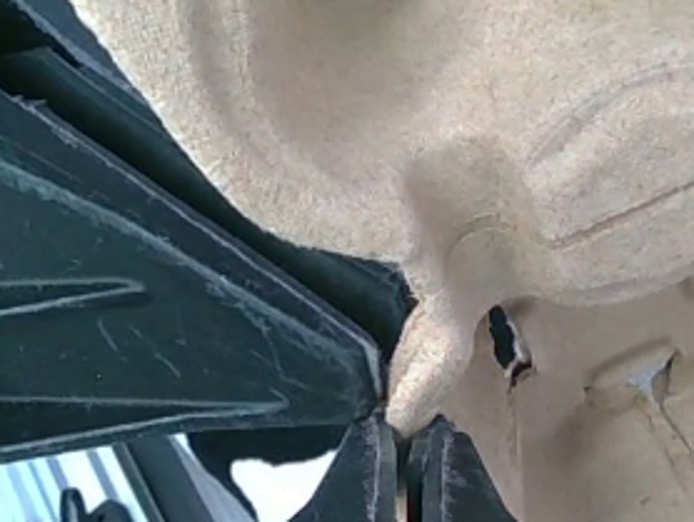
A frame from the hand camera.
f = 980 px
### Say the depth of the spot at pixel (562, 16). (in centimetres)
12.5 centimetres

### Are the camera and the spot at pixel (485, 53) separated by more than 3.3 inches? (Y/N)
Y

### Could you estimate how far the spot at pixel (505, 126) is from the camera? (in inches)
4.8 inches

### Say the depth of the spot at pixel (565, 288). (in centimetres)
13.1 centimetres

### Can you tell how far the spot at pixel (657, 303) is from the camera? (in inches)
6.4 inches

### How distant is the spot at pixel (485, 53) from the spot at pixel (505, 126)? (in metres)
0.011 metres

